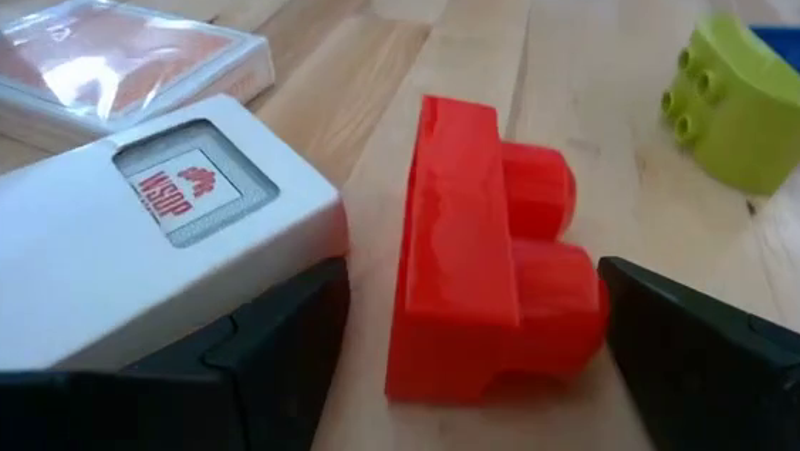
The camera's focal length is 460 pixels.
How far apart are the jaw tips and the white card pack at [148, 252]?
About 71 mm straight-line.
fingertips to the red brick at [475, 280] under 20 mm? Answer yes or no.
No.
